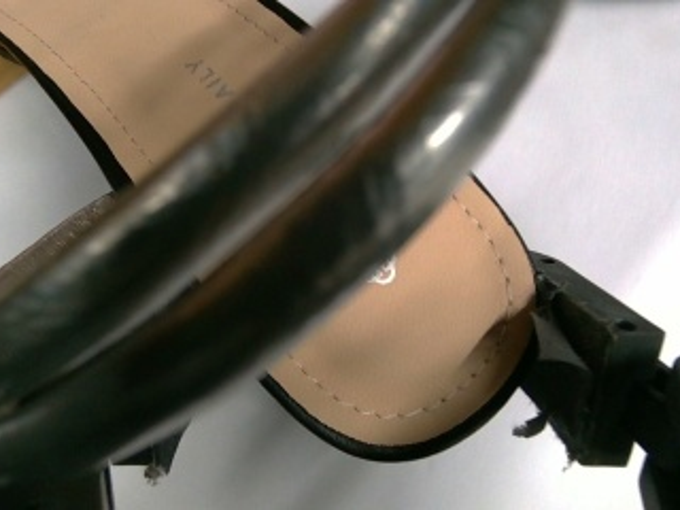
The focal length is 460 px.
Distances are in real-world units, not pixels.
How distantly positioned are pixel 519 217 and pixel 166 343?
115mm

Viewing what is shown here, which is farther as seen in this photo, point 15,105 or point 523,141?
point 523,141

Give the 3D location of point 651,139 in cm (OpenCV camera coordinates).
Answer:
(10.1, -3.8, 15.5)

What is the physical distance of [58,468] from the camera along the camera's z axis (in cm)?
5.5

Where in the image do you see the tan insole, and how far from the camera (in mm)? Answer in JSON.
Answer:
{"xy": [396, 328], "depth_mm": 80}

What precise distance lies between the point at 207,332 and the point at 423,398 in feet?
0.129

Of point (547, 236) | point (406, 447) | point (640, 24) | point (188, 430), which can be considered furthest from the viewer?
point (640, 24)

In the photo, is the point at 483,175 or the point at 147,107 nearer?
the point at 147,107

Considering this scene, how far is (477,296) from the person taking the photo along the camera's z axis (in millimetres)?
82

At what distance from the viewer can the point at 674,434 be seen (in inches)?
2.44

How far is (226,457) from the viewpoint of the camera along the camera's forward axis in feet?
0.383

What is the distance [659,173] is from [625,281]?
0.129ft

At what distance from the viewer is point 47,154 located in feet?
0.406

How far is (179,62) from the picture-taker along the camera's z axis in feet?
0.278

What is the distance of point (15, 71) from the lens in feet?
0.404

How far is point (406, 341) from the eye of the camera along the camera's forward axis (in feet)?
0.261

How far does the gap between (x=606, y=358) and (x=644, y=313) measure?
0.290ft

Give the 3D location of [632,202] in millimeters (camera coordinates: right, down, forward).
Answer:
(91, -16, 149)
